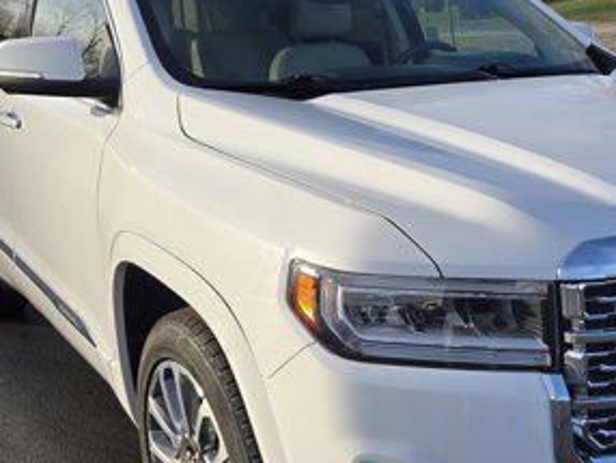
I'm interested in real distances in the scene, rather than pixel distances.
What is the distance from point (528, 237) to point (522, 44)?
6.43 ft

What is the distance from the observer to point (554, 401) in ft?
6.00

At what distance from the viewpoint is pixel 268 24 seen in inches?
131

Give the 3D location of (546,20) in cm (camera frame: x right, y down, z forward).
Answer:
(96, -85, 392)

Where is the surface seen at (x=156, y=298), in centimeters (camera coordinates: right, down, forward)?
(-43, 19, 291)

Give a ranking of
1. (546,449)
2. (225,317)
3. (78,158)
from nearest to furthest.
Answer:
(546,449) → (225,317) → (78,158)

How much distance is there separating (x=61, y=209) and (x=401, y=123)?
54.4 inches

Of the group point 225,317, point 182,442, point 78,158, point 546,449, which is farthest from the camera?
point 78,158

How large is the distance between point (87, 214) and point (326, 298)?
1.42m

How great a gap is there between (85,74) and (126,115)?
1.04 ft

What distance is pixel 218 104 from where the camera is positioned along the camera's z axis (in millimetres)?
2740

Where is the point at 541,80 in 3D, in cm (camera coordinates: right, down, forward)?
(77, -50, 318)

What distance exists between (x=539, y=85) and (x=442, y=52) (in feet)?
1.66

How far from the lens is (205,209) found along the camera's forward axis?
2.39m

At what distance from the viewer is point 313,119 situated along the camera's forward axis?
8.61 feet

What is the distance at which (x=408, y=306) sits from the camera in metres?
1.91

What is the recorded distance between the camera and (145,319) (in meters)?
2.98

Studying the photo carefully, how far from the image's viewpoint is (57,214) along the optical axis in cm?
351

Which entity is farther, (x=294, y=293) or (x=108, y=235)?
(x=108, y=235)

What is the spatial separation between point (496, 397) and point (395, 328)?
0.24 m

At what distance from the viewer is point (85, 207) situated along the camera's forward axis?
126 inches

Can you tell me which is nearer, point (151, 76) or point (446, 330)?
point (446, 330)

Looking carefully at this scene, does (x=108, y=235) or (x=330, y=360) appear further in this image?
(x=108, y=235)
